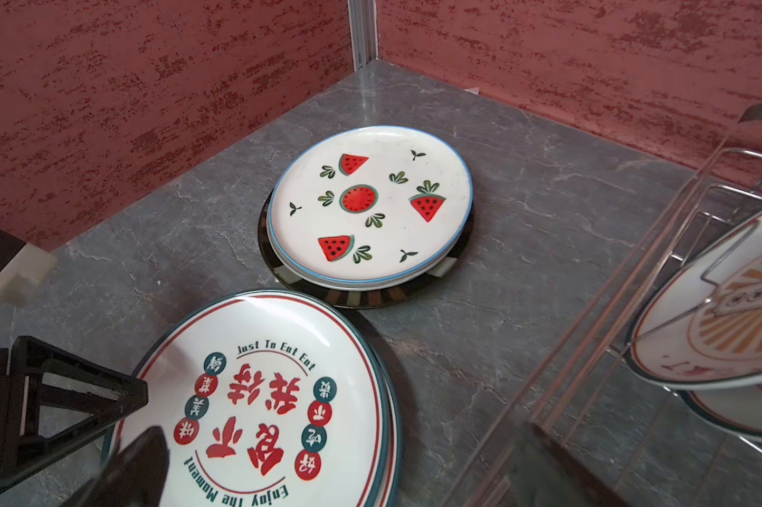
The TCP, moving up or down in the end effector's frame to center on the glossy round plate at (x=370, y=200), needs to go 4 centimeters down.
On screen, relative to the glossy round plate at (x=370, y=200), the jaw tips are lower.
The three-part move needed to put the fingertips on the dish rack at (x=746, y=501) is 24 centimeters to the right, 13 centimeters down and 7 centimeters forward.
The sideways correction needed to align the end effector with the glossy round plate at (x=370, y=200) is 3 centimeters to the right.
